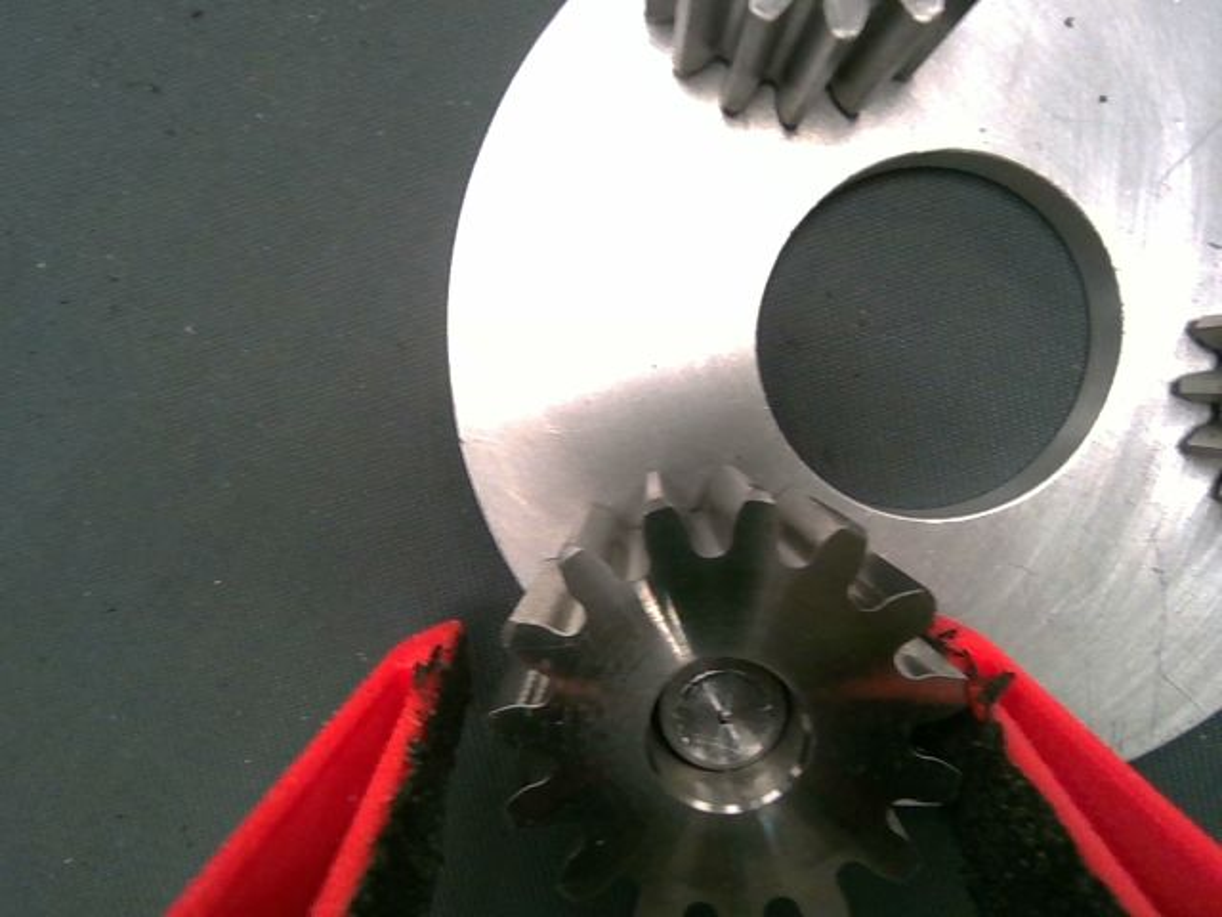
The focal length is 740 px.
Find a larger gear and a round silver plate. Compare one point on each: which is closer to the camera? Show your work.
Larger gear: pixel (722, 682), depth ~ 7.6 cm
Round silver plate: pixel (631, 214), depth ~ 10.1 cm
Compare the depths: 7.6 < 10.1
Answer: larger gear
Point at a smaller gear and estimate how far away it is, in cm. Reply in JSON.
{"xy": [799, 46], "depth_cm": 8.5}
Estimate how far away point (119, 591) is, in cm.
11.4
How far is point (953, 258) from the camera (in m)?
0.11
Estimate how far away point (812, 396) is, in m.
0.11
